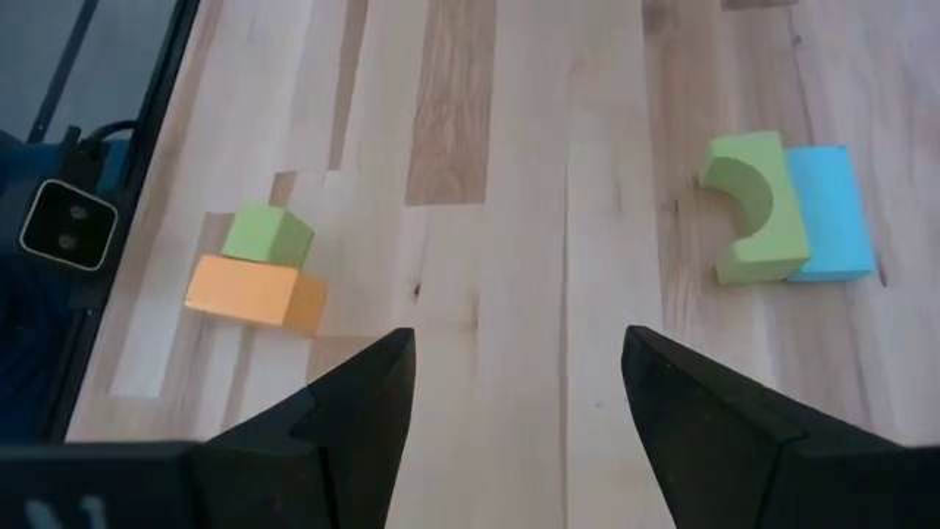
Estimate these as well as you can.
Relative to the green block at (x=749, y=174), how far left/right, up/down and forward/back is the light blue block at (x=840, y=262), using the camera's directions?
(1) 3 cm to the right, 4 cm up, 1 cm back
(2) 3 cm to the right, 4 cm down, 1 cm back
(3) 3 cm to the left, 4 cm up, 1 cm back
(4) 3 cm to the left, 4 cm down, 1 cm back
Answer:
2
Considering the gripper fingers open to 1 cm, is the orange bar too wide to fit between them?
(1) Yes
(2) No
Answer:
1
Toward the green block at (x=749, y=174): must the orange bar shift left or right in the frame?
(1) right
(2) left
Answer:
1
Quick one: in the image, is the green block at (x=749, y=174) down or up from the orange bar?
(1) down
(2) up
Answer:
2
